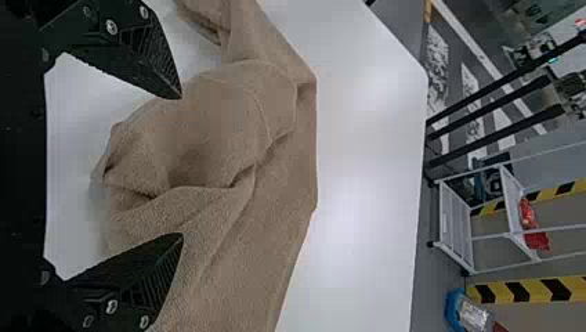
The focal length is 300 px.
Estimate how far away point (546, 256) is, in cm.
170.4
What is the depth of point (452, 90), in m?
3.425
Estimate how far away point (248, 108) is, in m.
0.321
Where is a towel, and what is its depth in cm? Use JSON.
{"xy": [220, 139], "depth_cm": 30.8}
